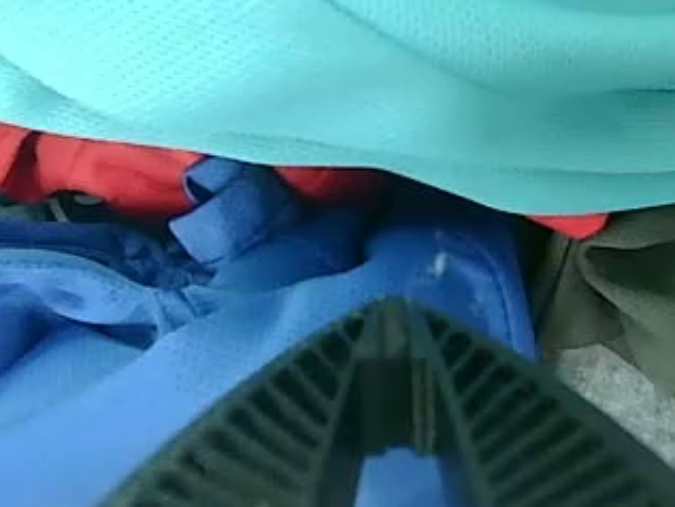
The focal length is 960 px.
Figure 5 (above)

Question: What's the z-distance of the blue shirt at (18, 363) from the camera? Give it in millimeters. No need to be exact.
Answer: 226mm

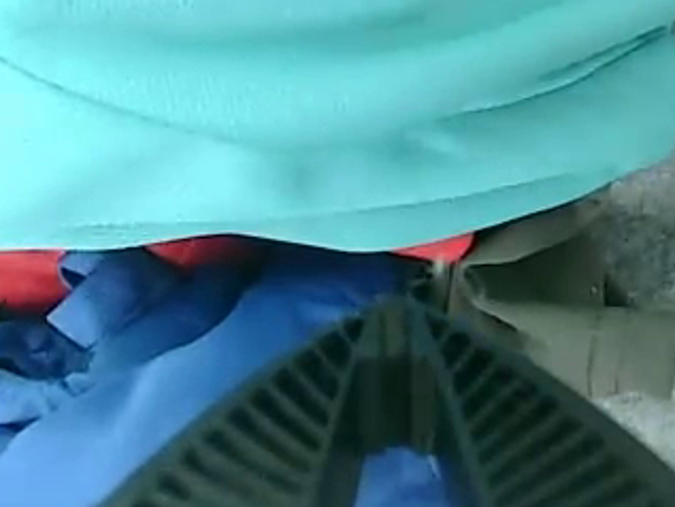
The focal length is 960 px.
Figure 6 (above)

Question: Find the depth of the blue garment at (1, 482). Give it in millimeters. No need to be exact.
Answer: 175mm

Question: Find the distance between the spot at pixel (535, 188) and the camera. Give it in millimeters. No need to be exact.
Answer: 190mm

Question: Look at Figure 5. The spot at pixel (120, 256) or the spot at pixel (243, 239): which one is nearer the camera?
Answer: The spot at pixel (243, 239)

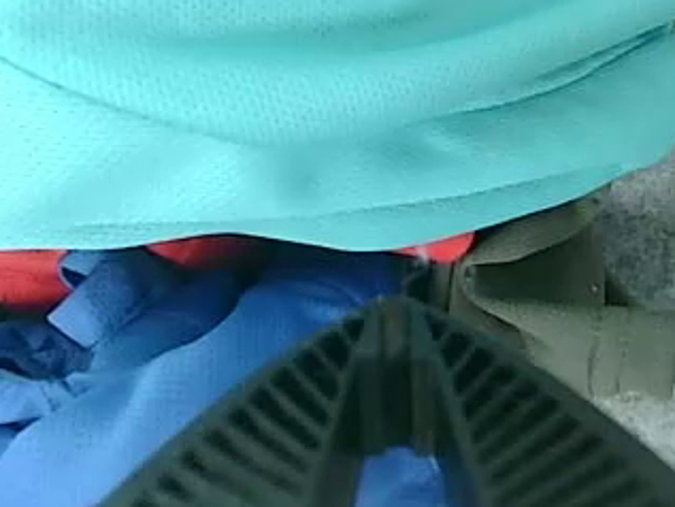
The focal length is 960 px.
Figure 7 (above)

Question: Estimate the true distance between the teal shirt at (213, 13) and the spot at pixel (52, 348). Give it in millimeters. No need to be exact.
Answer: 122mm

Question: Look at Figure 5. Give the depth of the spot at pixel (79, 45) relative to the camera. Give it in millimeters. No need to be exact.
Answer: 145mm

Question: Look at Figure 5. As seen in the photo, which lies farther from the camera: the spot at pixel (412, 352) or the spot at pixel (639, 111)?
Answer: The spot at pixel (639, 111)

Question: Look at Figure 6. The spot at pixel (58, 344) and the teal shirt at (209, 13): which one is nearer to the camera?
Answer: The teal shirt at (209, 13)

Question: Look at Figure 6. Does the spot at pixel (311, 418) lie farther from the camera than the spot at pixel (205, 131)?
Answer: No

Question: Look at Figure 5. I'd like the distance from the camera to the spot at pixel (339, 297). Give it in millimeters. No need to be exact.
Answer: 170mm

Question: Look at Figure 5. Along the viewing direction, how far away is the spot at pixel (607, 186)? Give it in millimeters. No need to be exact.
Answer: 181mm

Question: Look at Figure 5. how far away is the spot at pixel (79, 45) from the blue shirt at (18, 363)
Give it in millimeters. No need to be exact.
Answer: 103mm

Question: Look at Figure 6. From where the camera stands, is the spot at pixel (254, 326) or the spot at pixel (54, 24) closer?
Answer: The spot at pixel (54, 24)

